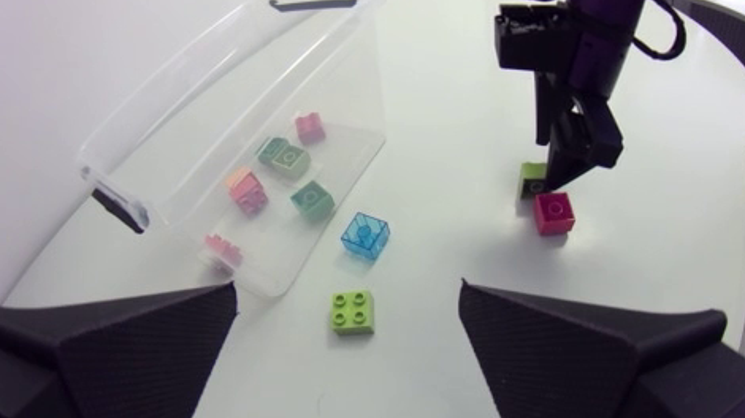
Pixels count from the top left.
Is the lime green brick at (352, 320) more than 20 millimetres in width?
Yes
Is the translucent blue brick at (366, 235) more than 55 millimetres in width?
No
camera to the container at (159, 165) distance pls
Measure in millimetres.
It's 330 millimetres away.
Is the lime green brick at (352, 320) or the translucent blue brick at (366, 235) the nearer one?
Looks like the lime green brick.
